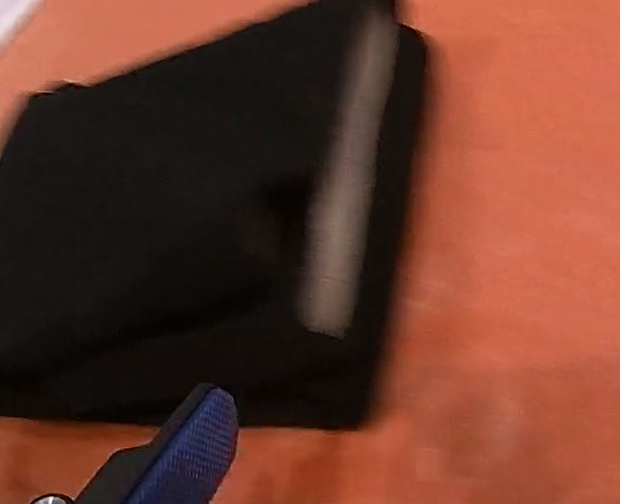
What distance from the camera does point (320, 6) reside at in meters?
0.234

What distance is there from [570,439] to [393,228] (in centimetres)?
9.7

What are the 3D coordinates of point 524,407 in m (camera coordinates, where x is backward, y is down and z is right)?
(-0.159, 0.046, 0.060)

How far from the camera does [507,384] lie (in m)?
0.166

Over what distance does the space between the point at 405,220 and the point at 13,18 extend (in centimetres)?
92.0

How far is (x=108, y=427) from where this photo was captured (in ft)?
0.780

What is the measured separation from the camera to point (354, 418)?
18.2 centimetres

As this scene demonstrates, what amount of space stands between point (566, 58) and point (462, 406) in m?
0.158

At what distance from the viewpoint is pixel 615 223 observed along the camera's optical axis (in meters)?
0.176

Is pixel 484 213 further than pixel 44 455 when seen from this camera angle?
No

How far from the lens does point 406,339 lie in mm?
193

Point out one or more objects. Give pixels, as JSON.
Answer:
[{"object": "pants", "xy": [189, 210]}]

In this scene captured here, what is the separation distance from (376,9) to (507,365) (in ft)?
0.465

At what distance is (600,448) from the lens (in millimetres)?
140

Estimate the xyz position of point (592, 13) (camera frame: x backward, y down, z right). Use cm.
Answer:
(-23.9, -11.3, 12.8)

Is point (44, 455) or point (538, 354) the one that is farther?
point (44, 455)

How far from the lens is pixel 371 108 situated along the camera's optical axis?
0.678ft

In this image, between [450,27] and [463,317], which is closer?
[463,317]
